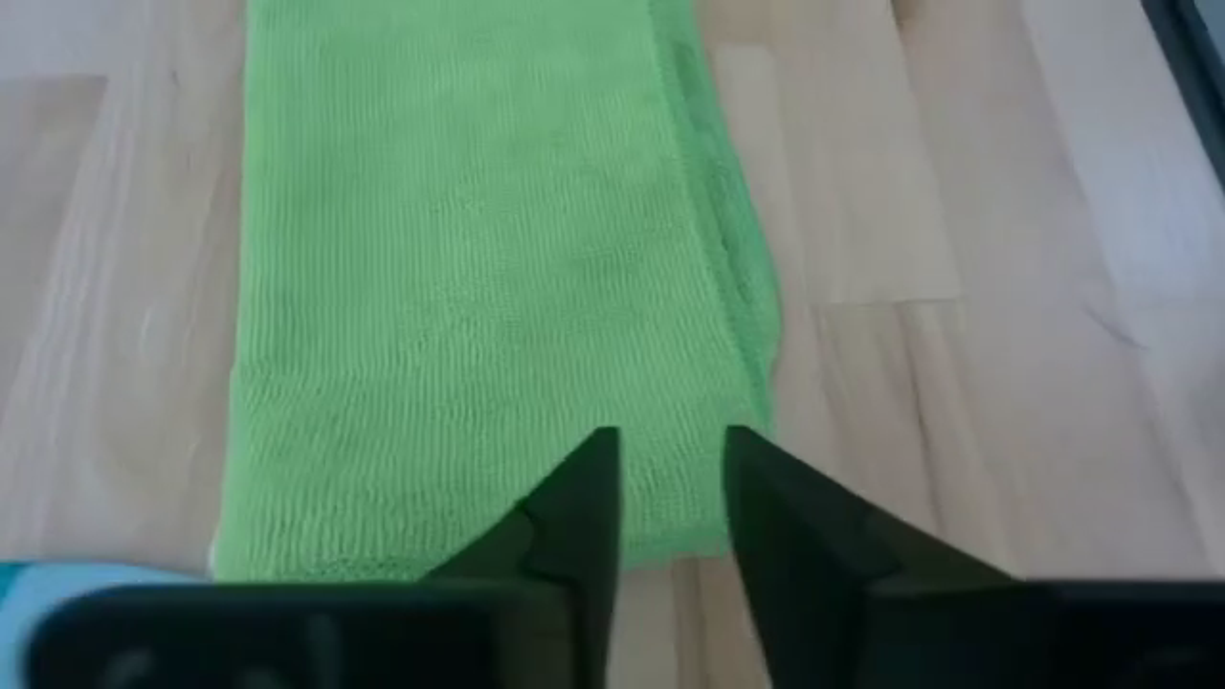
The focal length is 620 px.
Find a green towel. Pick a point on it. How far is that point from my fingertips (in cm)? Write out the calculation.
Where the fingertips would meet: at (674, 458), depth ≈ 11.0 cm
Green towel: at (508, 295), depth ≈ 18.4 cm
Forward = object depth - fingertip depth = 18.4 - 11.0 = 7.4 cm
Right of the fingertips ≈ -4.2 cm
Down from the fingertips ≈ -3.5 cm
Straight-line distance = sqrt(forward^2 + right^2 + down^2) = sqrt(7.4^2 + (-4.2)^2 + (-3.5)^2) = 9.2 cm
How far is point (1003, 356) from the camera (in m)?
0.180
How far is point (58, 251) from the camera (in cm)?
19.3
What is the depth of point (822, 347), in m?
0.182
